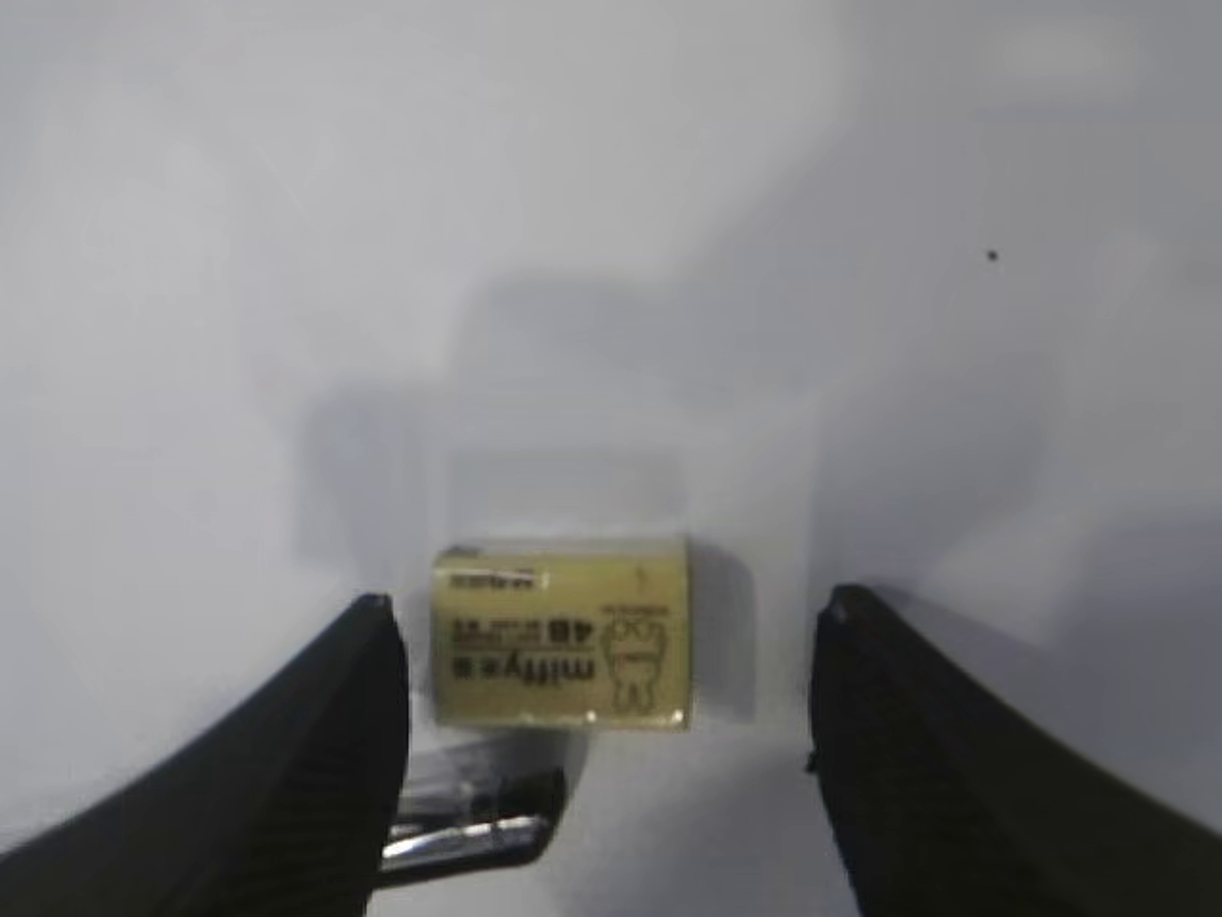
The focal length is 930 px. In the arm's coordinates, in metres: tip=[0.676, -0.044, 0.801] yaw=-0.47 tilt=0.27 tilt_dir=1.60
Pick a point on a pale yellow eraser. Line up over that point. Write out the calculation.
Pale yellow eraser: pixel (558, 635)
Spot straight below the gripper: (606, 618)
Error right in the picture ≈ -0.005 m
Error up in the picture ≈ 0.001 m
Picture right, in the arm's axes = (cos(yaw), sin(yaw)) = (cos(-0.47), sin(-0.47)) = (0.892, -0.453)
Picture up, in the arm's axes = (-sin(yaw), cos(yaw)) = (0.453, 0.892)
Move = error right × picture right + error up × picture up = -0.005 × (0.892, -0.453) + 0.001 × (0.453, 0.892) = (-0.004, 0.003) m
New position = tip + move = (0.676, -0.044) + (-0.004, 0.003) = (0.672, -0.041) m
Length of the move = √((-0.004)² + 0.003²) = 0.005 m
Lined up already (within 0.02 m)? 0.005 < 0.02, so yes
